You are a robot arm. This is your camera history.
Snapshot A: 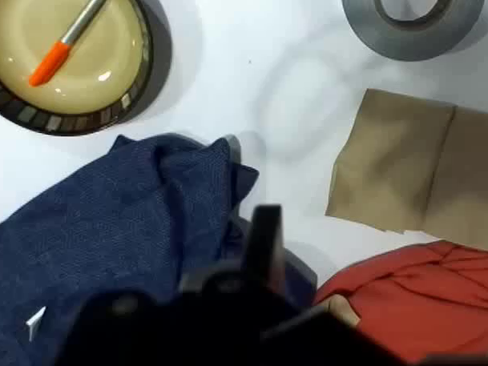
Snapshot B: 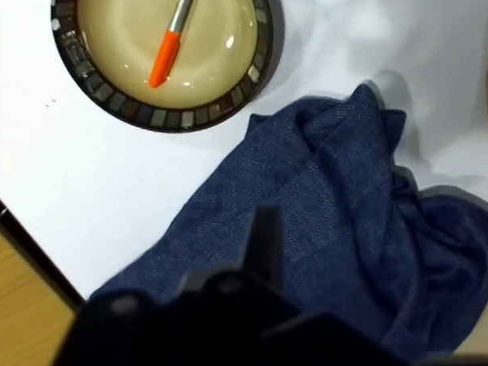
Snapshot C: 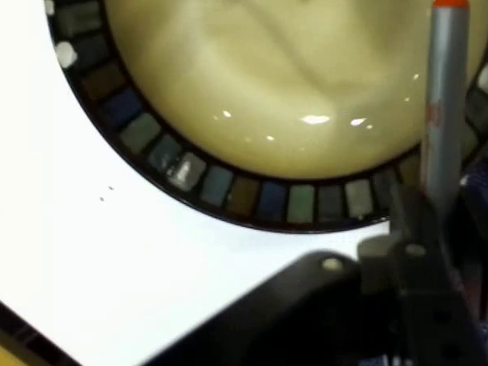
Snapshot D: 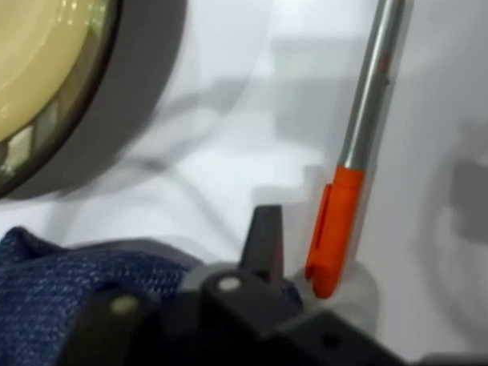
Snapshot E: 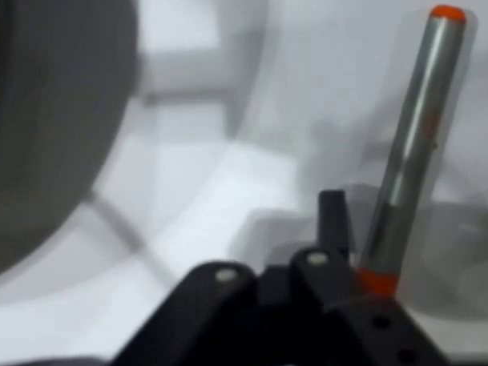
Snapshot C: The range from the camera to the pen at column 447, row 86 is 148 mm.
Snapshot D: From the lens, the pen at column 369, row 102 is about 239 mm away.
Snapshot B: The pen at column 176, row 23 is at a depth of 585 mm.
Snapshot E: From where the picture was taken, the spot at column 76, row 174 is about 184 mm away.
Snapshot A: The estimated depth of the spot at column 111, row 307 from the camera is 110 mm.
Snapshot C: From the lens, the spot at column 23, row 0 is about 304 mm away.
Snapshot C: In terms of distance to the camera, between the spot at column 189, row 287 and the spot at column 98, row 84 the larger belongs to the spot at column 189, row 287.
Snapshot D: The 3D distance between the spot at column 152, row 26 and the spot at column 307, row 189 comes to 96 mm.
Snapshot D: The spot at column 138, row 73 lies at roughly 255 mm from the camera.
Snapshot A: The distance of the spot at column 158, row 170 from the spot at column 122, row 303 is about 589 mm.
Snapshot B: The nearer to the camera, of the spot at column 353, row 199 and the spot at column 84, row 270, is the spot at column 353, row 199.
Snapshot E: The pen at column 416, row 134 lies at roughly 160 mm from the camera.
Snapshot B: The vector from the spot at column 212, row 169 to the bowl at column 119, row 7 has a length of 197 mm.
